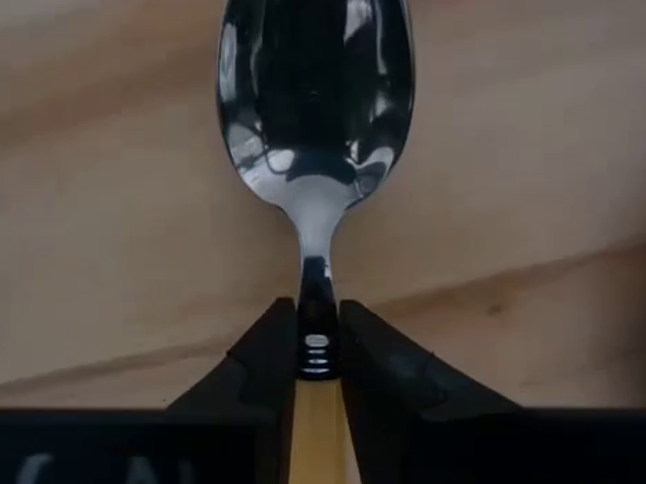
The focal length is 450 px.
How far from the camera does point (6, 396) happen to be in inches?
4.64

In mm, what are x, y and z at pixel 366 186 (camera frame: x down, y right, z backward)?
(-12, 9, -98)

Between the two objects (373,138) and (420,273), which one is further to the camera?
(420,273)

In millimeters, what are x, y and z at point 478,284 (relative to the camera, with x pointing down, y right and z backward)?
(11, 40, -122)

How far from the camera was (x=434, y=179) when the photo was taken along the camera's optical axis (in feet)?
0.374

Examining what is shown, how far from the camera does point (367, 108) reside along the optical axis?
9.4cm

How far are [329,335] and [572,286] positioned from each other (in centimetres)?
7.0

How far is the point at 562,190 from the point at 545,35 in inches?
1.47

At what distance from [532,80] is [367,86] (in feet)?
0.145

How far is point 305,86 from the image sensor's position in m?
0.091

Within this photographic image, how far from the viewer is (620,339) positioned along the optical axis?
12.8cm

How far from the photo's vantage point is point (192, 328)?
0.118m

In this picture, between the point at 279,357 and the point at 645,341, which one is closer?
the point at 279,357

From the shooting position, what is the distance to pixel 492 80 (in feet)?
0.360

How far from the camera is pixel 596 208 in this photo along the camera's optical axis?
0.391 feet

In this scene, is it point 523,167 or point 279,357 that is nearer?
point 279,357

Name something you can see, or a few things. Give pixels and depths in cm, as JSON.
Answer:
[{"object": "spoon", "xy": [316, 90], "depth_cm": 9.2}]

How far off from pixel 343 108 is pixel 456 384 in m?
0.057
